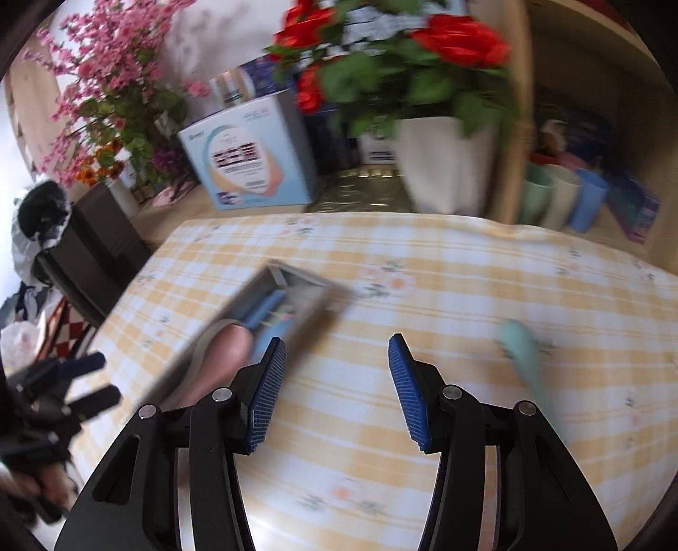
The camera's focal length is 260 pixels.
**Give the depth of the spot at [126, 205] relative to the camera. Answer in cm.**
It's 88 centimeters away.

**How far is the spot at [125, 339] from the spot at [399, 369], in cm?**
Roughly 46 centimeters.

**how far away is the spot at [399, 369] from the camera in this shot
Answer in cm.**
10 centimeters from the camera.

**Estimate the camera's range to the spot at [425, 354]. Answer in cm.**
Estimated at 24 centimeters.

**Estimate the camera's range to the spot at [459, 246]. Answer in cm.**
The camera is 31 centimeters from the spot at [459, 246].

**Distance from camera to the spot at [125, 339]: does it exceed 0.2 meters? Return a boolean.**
true

